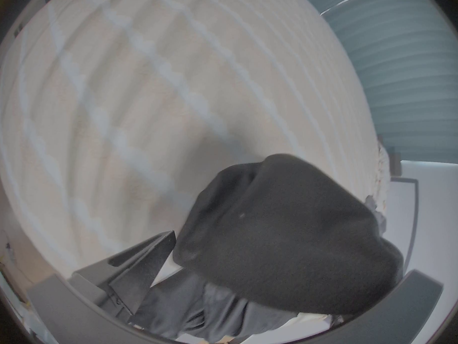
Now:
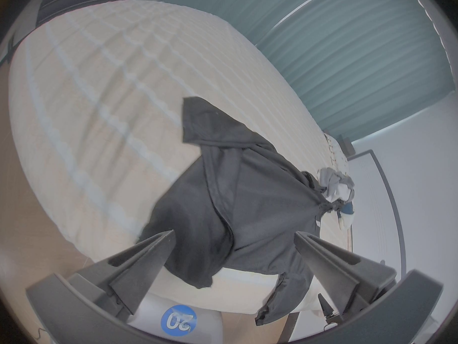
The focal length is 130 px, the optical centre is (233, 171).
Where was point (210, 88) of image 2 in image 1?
[260, 113]
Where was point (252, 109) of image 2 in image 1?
[316, 143]
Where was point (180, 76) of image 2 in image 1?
[202, 94]
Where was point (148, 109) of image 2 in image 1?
[141, 201]
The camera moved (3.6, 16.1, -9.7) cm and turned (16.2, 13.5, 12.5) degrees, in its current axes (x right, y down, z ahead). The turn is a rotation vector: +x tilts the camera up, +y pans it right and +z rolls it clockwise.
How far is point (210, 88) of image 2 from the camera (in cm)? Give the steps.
Same point in image 1: (260, 113)
Lens distortion: too large to triangulate
Depth ≈ 26.2 cm
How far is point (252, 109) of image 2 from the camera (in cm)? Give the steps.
Same point in image 1: (316, 143)
Lens distortion: too large to triangulate
Depth ≈ 34.4 cm
